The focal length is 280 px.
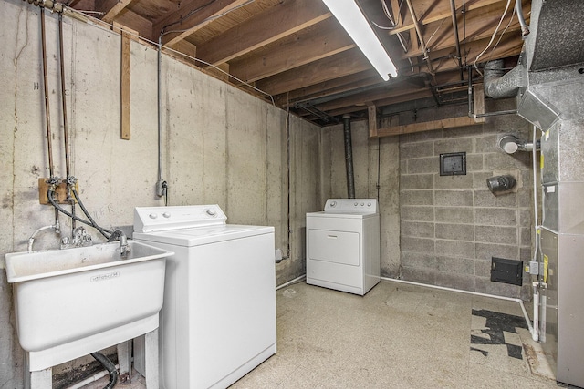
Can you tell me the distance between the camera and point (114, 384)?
170 cm

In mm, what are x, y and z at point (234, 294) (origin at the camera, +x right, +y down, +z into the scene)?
(-361, 635, 1747)

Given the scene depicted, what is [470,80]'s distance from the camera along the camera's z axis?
272 cm

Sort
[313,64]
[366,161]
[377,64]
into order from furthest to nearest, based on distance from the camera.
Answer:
[366,161] → [313,64] → [377,64]

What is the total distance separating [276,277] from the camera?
11.2ft

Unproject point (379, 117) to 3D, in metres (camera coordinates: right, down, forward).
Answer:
(1.26, -1.11, 4.00)

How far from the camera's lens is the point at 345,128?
13.5ft

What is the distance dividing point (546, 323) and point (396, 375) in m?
1.21

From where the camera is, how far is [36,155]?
1.62m

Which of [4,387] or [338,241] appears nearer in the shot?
[4,387]

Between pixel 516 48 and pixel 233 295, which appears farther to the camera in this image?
pixel 516 48

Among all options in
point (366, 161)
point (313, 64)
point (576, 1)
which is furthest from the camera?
point (366, 161)

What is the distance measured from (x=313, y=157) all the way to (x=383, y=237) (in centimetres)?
158

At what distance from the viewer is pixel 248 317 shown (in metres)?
1.84

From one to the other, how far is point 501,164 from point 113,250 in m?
3.87

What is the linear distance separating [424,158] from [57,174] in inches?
148

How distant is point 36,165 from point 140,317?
3.59ft

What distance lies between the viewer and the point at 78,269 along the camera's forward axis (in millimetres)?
1171

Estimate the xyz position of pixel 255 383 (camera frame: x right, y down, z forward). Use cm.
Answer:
(-24, 121, 176)

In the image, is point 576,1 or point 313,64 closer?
point 576,1

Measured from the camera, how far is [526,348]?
2.11 metres

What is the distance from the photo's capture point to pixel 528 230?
3.04 m

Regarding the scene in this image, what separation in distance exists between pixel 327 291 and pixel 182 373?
2.14m
